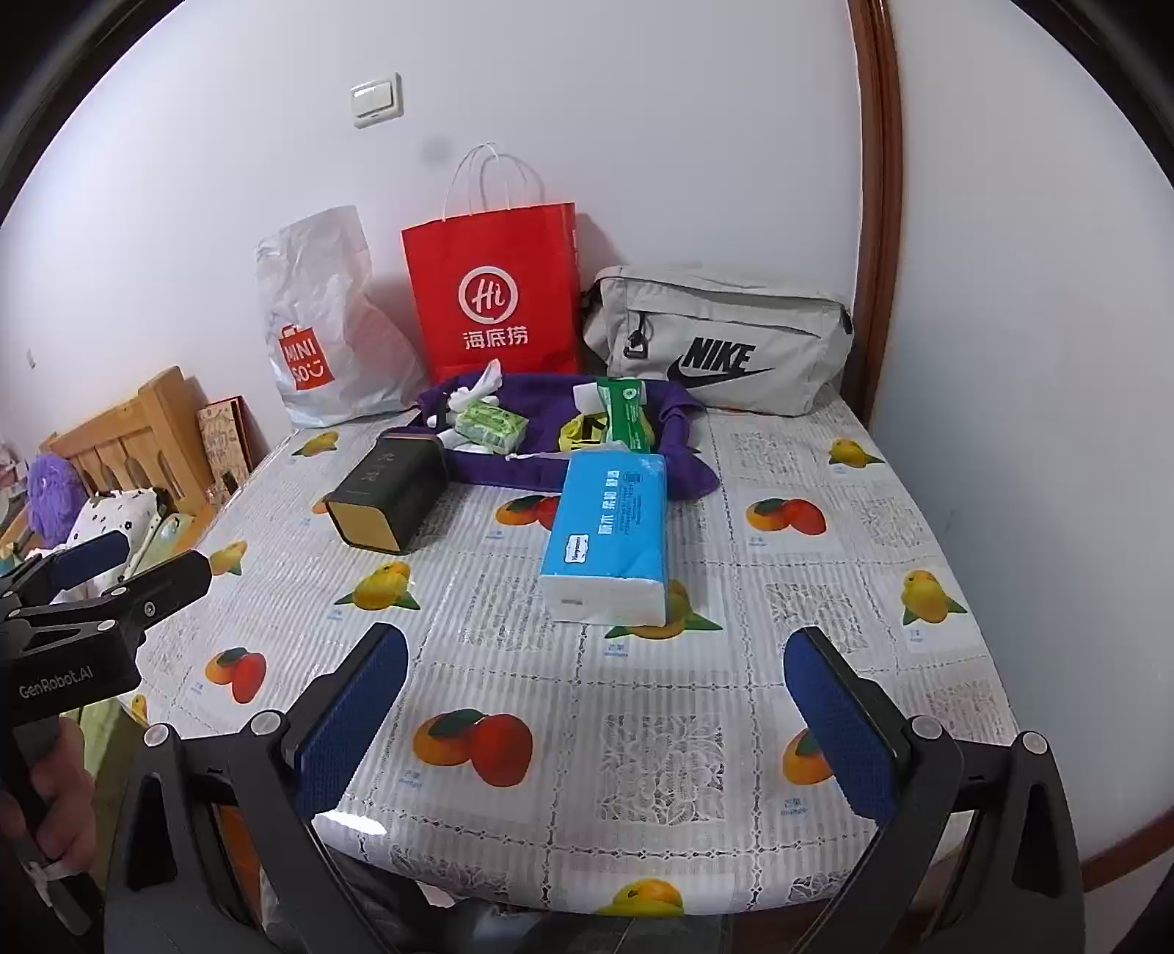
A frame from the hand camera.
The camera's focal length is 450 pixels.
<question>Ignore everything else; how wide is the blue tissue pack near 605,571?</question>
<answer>0.085 meters.</answer>
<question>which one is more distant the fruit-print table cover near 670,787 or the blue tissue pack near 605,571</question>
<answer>The blue tissue pack.</answer>
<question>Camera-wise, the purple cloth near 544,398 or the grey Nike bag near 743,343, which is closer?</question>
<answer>The grey Nike bag.</answer>
